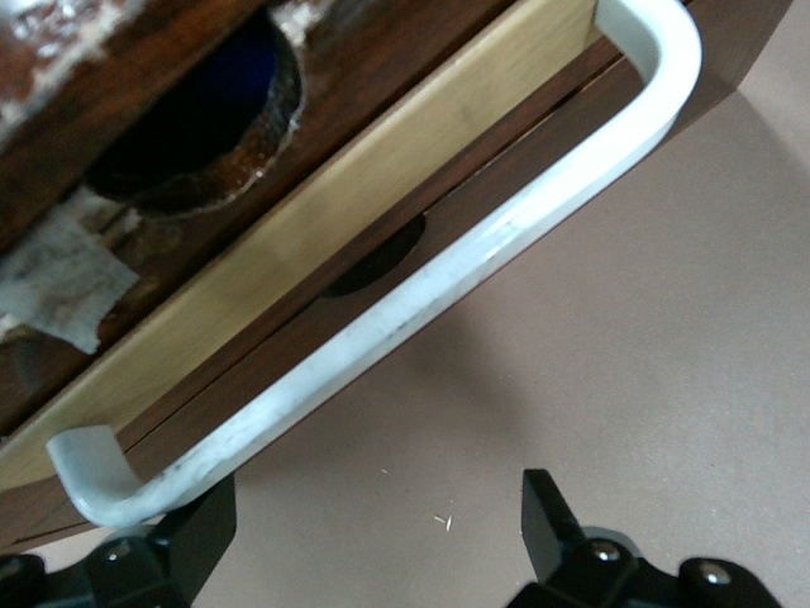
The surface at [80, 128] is 20.3 centimetres above the floor.
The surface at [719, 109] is 0.0 centimetres above the floor.
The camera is 24.7 centimetres above the floor.
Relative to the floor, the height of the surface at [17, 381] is 17.4 centimetres.
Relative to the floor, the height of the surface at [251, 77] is 18.6 centimetres.
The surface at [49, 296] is 18.6 centimetres above the floor.
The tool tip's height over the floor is 8.5 centimetres.
